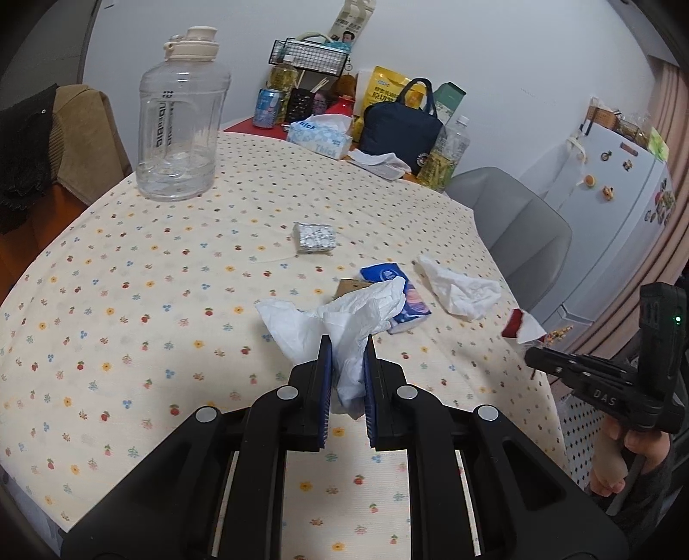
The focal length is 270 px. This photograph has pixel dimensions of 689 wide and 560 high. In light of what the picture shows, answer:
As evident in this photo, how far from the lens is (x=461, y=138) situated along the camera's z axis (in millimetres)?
574

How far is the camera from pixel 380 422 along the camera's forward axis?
6.7 centimetres

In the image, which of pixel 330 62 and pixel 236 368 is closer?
pixel 236 368

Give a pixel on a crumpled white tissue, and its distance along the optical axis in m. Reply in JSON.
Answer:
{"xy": [345, 323], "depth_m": 0.120}

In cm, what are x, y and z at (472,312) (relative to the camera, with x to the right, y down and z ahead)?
(15.3, 4.3, 29.0)

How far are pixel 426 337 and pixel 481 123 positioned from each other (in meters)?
1.07

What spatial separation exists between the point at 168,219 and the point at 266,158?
0.27 meters

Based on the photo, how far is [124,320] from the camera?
156mm

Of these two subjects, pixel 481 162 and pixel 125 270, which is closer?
pixel 125 270

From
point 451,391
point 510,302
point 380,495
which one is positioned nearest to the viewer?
point 380,495

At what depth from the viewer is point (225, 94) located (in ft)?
0.84

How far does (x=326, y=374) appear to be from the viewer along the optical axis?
0.09 metres

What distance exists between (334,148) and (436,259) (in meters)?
0.34

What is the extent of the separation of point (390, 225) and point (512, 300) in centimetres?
25.0

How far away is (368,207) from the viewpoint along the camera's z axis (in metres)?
0.44

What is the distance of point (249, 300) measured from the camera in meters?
0.22

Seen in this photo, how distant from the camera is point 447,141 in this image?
0.59 m

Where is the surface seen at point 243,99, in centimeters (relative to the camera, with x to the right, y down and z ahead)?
(-40.3, -70.8, 83.2)

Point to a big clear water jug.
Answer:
(179, 116)
